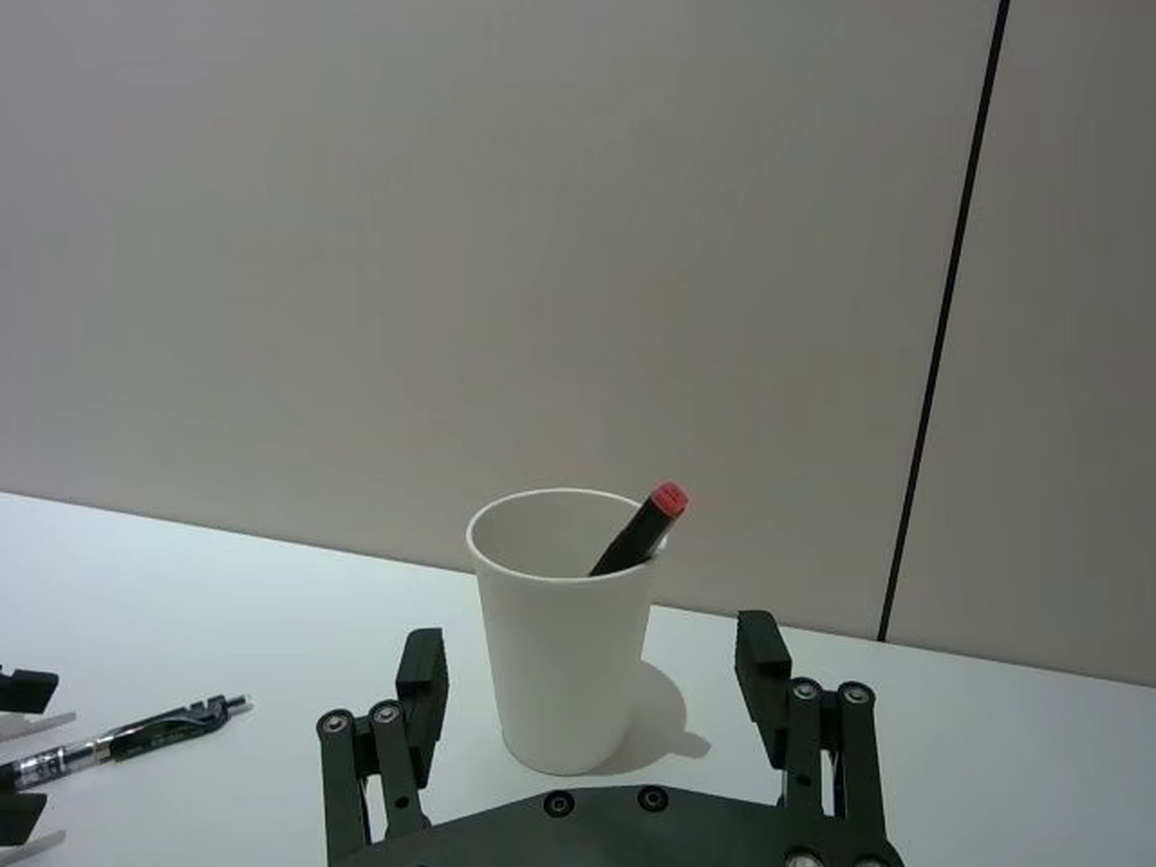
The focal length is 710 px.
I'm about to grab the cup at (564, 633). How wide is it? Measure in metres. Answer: The cup at (564, 633): about 0.066 m.
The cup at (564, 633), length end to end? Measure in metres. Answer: 0.125 m or so.
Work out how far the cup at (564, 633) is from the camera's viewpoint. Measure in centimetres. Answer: I'd estimate 27.5 cm.
